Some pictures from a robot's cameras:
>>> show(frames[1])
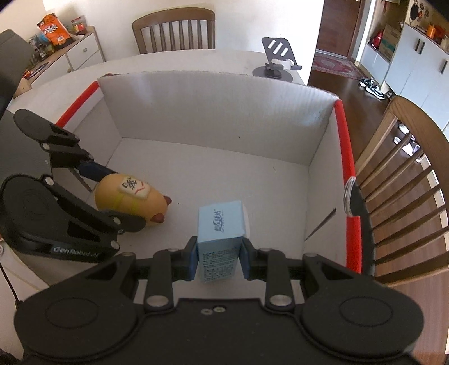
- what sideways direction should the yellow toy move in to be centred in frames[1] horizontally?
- right
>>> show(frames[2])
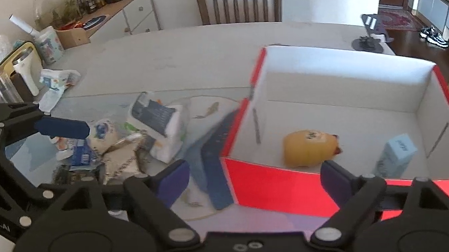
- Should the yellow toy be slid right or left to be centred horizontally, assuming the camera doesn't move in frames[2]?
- left
